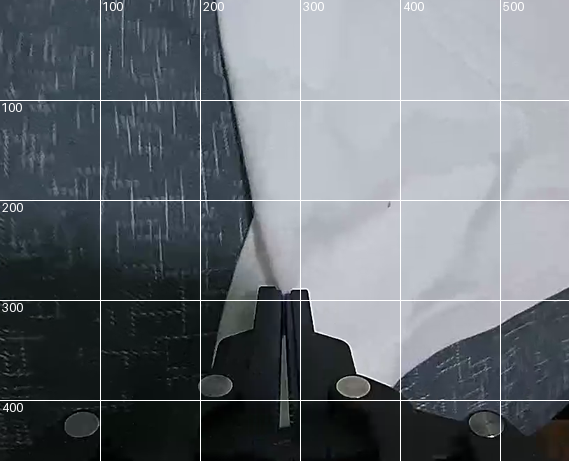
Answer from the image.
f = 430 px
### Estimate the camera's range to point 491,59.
0.221 m

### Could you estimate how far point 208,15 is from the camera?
0.142 m

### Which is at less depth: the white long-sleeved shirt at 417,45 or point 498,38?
the white long-sleeved shirt at 417,45

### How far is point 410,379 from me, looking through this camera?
0.158 m

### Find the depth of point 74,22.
0.119 m

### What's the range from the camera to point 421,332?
0.163 m

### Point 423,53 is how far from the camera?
0.191 m

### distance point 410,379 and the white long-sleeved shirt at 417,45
0.153 m

